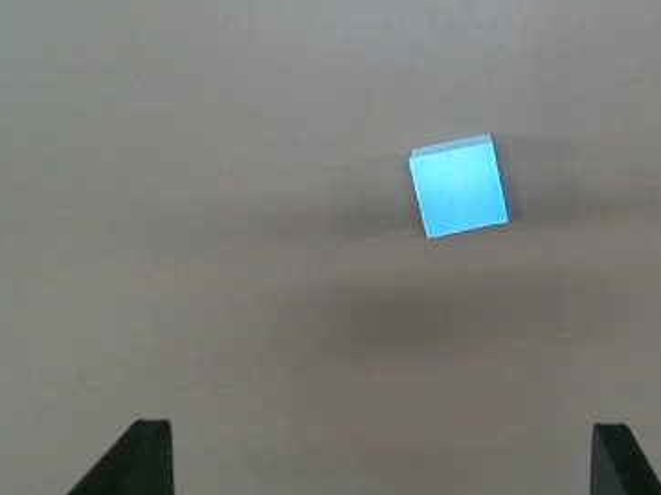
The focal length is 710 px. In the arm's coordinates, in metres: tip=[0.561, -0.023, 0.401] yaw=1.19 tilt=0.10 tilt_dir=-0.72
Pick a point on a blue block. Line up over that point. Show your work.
Blue block: pixel (454, 175)
Where the gripper would land: (433, 160)
Offset right in the image ≈ 0.015 m
Offset up in the image ≈ -0.011 m
Image right, in the arm's axes = (cos(yaw), sin(yaw)) = (cos(1.19), sin(1.19)) = (0.372, 0.928)
Image up, in the arm's axes = (-sin(yaw), cos(yaw)) = (-0.928, 0.372)
Move = offset right · image right + offset up · image up = 0.015 · (0.372, 0.928) + (-0.011) · (-0.928, 0.372) = (0.016, 0.010) m
Goal = tip + move = (0.561, -0.023) + (0.016, 0.010) = (0.577, -0.013) m
Distance to move = √(0.016² + 0.010²) = 0.019 m
Lined up before the move (within 0.02 m)? 0.019 < 0.02, so yes
